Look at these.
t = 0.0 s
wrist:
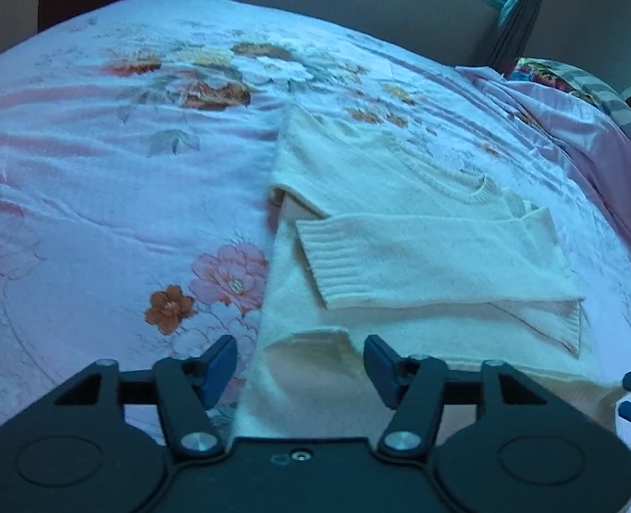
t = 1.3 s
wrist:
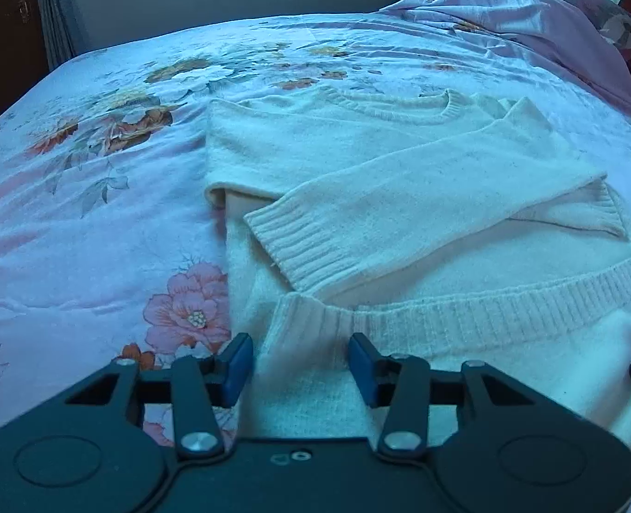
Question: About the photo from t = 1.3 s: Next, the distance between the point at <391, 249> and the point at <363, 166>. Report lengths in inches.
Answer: 3.2

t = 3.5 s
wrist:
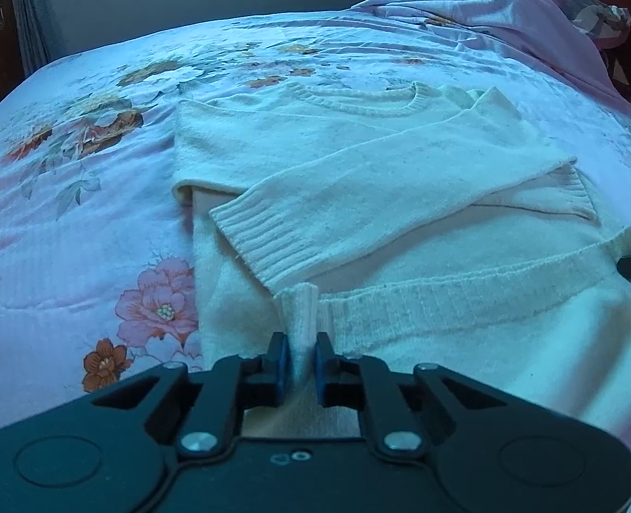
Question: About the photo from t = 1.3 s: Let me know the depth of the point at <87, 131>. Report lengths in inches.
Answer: 14.0

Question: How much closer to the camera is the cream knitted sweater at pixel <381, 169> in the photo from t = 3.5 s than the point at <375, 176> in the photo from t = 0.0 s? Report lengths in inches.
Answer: 3.8

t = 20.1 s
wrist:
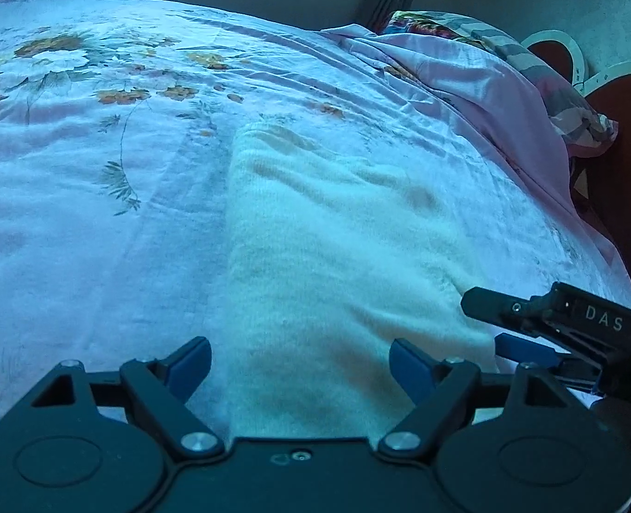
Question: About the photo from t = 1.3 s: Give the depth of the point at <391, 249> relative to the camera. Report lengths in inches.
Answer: 7.8

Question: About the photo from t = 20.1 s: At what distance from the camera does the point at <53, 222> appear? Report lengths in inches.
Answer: 6.4

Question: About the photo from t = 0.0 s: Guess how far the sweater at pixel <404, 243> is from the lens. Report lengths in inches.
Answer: 11.2

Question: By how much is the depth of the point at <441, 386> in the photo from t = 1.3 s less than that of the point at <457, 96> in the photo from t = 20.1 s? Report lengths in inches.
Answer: 22.5

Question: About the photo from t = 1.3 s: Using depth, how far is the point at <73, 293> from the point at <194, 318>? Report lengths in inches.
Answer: 3.8

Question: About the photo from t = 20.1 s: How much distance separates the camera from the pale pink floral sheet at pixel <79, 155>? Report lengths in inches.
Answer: 8.2

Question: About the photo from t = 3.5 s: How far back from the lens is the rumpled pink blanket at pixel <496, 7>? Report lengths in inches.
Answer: 24.0

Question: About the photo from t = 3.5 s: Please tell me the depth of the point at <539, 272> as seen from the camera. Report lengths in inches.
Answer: 7.7

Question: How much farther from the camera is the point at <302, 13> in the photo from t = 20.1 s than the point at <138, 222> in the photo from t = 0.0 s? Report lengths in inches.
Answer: 47.2

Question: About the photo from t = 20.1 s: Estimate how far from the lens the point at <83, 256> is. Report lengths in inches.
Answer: 6.3

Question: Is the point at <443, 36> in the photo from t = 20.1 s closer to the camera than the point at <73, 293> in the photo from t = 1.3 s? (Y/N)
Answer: N

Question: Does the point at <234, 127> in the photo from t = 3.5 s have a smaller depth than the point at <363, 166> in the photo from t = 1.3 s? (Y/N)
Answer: N

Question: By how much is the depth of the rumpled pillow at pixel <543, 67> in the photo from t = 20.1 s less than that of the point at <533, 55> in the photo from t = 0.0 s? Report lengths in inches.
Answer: 30.0

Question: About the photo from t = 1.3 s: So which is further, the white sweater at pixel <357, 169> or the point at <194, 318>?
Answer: white sweater at pixel <357, 169>

